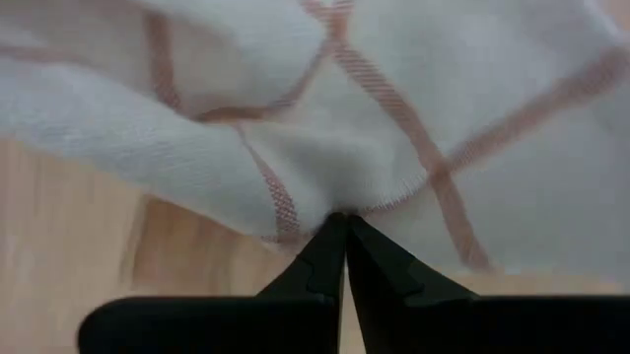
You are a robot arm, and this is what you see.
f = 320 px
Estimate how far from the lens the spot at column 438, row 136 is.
Around 10.8 cm
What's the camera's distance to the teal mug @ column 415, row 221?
Teal mug not visible
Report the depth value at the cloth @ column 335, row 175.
Around 10.5 cm
